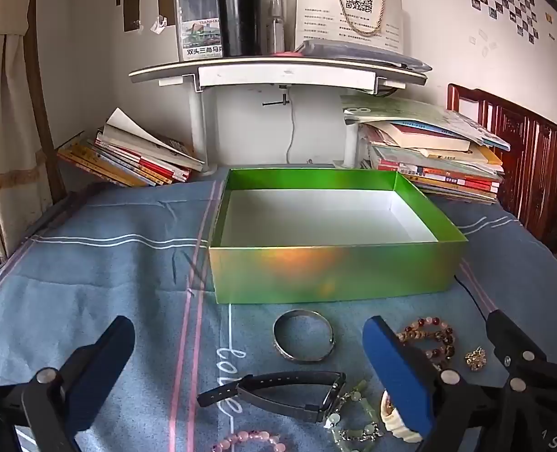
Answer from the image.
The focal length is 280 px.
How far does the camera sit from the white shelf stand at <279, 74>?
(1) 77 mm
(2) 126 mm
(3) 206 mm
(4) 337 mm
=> 4
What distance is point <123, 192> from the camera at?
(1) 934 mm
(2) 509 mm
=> 2
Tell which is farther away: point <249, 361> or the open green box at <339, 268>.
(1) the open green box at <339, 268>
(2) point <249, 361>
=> 1
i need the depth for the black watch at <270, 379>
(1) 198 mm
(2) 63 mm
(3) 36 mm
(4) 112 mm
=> 1
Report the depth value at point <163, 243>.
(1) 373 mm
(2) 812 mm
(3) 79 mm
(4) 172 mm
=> 1
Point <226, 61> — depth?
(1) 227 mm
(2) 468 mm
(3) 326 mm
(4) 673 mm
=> 3
